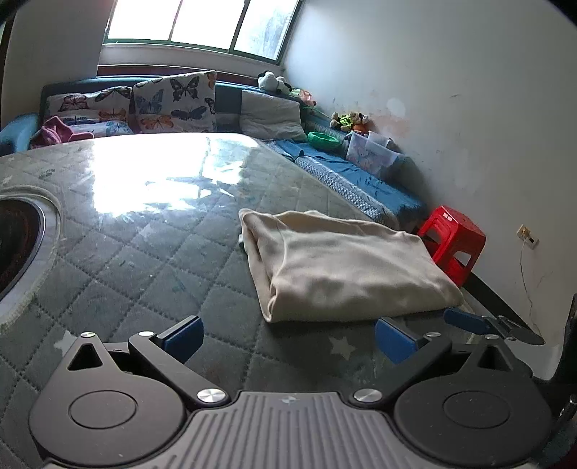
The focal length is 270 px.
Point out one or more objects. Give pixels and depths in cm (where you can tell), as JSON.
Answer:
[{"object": "red plastic stool", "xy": [451, 241], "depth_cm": 127.7}, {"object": "quilted grey-green table cover", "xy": [137, 260], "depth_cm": 22.9}, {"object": "cream garment", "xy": [346, 266], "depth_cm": 32.2}, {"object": "round metal basin", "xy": [21, 238]}]

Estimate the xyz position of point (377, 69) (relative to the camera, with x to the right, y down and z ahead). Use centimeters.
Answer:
(79.9, -165.4, 188.4)

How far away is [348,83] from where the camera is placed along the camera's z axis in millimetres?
2149

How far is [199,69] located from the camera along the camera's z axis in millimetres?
2002

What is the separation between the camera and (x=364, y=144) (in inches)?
76.16

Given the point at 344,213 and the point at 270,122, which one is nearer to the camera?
the point at 344,213

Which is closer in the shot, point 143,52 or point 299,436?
point 299,436

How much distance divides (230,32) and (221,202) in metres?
2.928

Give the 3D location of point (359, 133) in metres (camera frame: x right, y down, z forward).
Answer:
(0.589, -0.997, 2.006)

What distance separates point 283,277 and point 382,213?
4.490ft

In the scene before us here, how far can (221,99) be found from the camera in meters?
1.808

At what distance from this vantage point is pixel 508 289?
1508 millimetres

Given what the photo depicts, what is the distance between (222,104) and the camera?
1.835 m

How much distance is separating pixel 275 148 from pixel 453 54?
1681 millimetres

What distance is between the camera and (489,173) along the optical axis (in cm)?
147.5

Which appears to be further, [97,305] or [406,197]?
[406,197]

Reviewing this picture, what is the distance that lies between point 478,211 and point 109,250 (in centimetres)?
212.9

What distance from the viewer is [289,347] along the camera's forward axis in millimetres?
215
